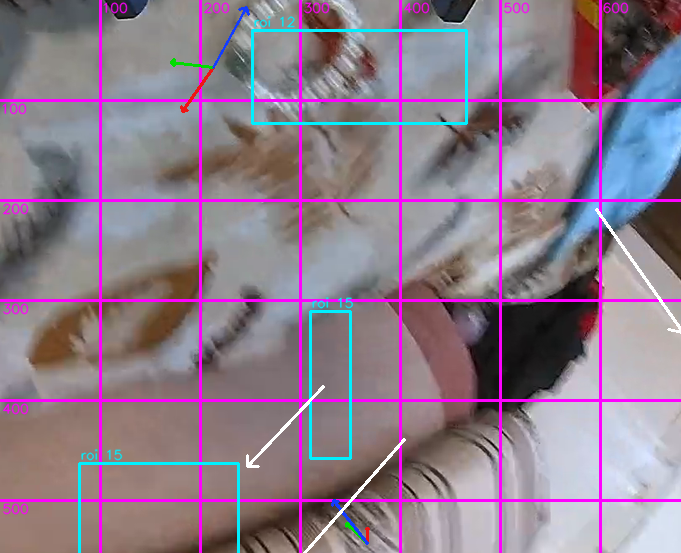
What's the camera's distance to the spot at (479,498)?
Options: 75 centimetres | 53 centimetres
53 centimetres
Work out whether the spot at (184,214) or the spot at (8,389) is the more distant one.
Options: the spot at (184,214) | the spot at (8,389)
the spot at (8,389)
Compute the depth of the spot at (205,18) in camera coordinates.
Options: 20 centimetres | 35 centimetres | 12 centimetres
20 centimetres
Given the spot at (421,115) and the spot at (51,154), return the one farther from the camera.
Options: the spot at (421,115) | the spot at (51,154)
the spot at (421,115)
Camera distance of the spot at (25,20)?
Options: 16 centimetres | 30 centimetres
16 centimetres
